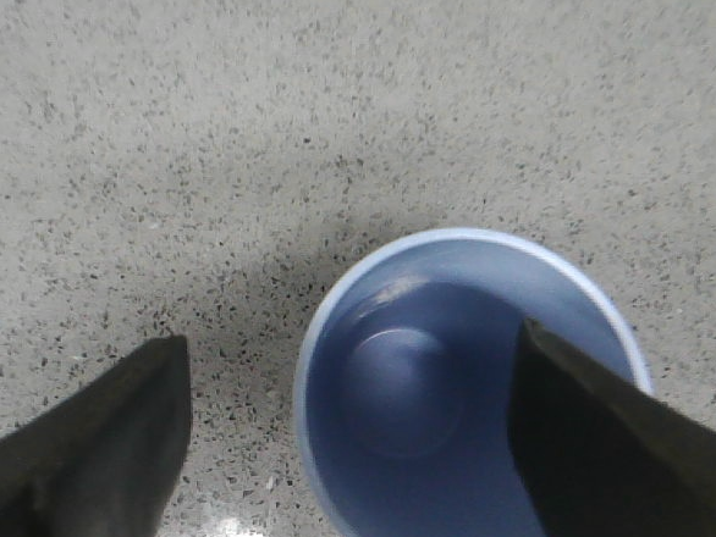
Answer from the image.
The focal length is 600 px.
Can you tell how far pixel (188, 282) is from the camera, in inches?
Roughly 9.2 inches

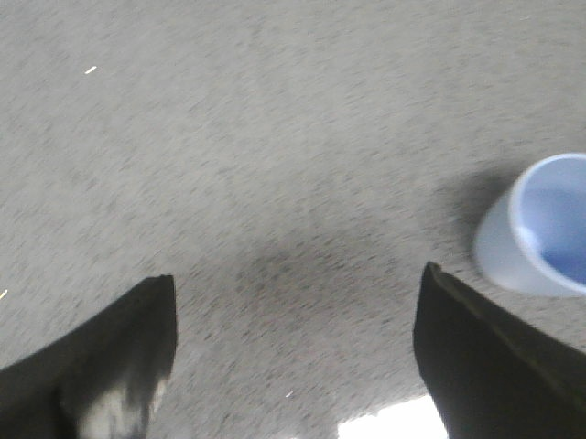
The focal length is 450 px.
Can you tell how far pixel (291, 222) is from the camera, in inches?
Roughly 13.9 inches

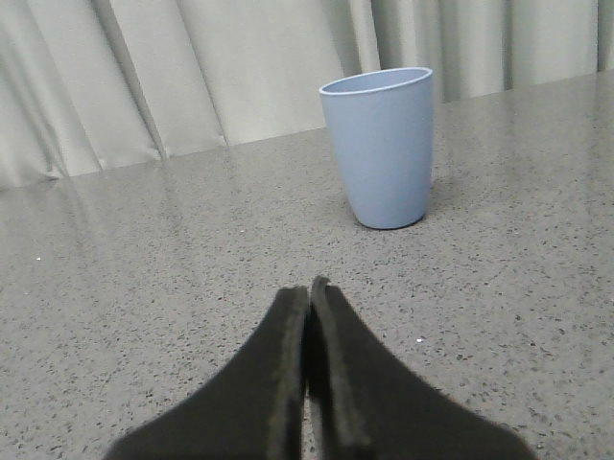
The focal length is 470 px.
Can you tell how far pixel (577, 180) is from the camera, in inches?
Roughly 14.4 inches

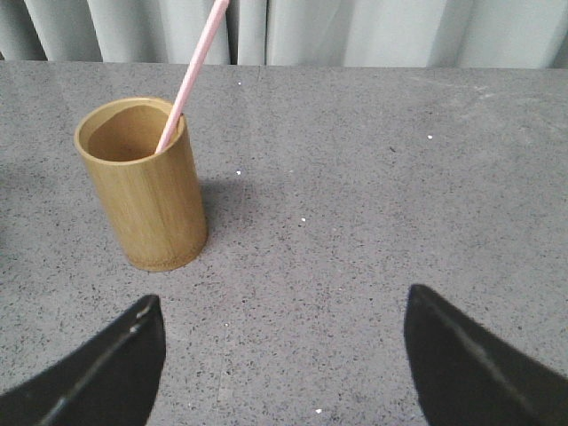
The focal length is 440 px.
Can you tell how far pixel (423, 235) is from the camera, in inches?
Roughly 16.5 inches

